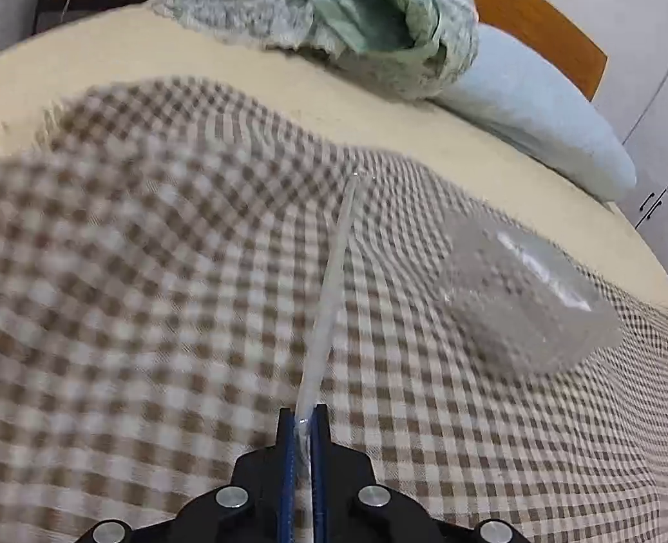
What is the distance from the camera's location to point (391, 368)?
0.575ft

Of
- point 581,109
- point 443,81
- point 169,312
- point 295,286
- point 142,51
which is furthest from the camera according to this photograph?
point 581,109

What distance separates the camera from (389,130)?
0.509m

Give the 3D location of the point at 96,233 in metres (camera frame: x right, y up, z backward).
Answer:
(-0.089, 0.017, -0.130)

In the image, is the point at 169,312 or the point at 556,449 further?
the point at 556,449

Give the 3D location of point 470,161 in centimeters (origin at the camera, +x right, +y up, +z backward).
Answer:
(22.0, 18.1, -59.9)

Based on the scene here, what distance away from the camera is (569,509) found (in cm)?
16.0

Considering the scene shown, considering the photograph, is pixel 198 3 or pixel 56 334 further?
pixel 198 3

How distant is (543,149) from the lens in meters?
0.949

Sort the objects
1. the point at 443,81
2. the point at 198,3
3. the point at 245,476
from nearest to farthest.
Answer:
the point at 245,476 < the point at 198,3 < the point at 443,81

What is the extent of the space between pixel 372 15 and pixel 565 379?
64.0 centimetres

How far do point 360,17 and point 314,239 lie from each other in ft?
1.897

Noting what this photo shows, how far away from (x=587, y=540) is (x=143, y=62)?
0.586 m

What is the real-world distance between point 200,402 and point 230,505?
0.062m

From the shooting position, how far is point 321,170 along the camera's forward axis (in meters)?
0.242

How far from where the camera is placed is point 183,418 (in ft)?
0.386

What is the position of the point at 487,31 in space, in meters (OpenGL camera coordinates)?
(0.442, 0.690, -0.918)

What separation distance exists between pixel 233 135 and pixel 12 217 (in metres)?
0.140

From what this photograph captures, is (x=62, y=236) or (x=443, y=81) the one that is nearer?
(x=62, y=236)

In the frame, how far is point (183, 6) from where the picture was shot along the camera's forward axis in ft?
1.960

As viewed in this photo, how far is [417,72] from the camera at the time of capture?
2.199 feet

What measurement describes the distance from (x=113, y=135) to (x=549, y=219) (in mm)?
618

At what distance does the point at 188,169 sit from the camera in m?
0.162
